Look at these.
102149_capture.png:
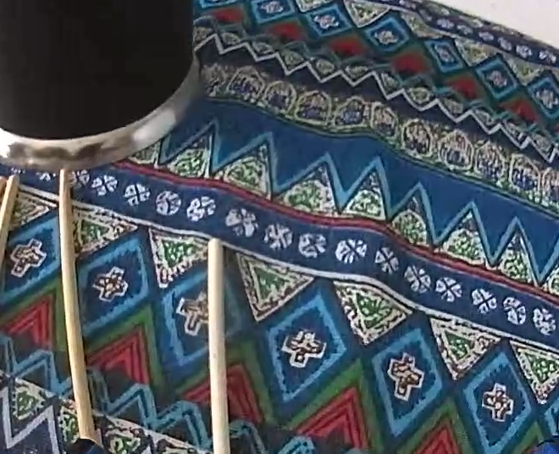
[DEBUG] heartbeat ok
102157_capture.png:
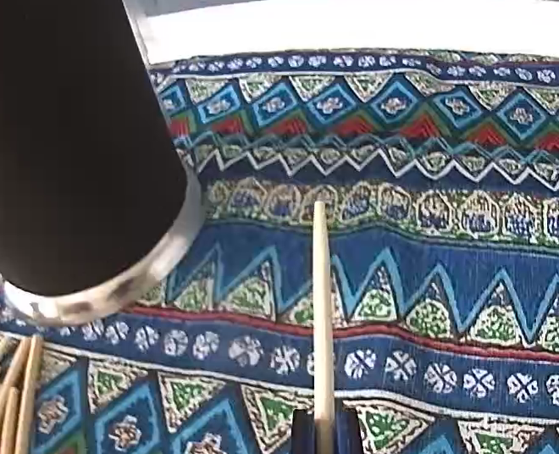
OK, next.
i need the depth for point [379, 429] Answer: 15.3 centimeters
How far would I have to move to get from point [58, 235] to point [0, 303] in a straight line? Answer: 7.8 centimeters
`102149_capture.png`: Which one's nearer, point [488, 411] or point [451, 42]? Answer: point [488, 411]
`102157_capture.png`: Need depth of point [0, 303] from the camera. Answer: 23.9 centimeters
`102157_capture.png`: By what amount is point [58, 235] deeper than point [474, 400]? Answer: 4.0 centimeters
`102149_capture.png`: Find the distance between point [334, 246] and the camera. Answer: 19.9 centimeters
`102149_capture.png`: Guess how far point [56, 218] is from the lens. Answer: 19.4 centimeters
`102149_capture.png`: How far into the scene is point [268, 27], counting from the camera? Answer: 29.3 centimeters
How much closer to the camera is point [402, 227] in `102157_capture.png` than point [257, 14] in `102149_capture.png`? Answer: 8.4 centimeters
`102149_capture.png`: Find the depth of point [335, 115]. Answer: 24.8 centimeters
